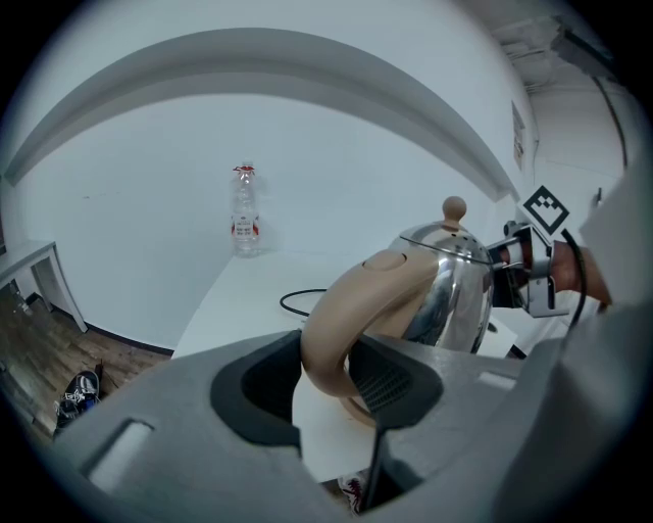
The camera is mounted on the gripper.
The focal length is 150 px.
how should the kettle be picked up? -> by its handle, kept upright
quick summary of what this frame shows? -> A gripper's dark jaws are at the beige handle of a shiny metal kettle over a white table, with a clear plastic bottle standing behind and a person's arm with a second device at the right.
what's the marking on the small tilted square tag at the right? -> black and white fiducial-style pattern
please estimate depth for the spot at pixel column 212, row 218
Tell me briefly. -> About 46 cm from the camera.
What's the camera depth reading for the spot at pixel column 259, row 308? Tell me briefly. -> 30 cm from the camera.
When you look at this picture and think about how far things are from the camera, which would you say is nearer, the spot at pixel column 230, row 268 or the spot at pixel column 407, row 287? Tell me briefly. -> The spot at pixel column 407, row 287 sits closer.
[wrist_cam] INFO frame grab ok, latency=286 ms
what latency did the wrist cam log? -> The wrist cam logged a latency of 286 ms.
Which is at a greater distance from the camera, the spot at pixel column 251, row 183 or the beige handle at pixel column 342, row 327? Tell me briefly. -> I'd go with the spot at pixel column 251, row 183.
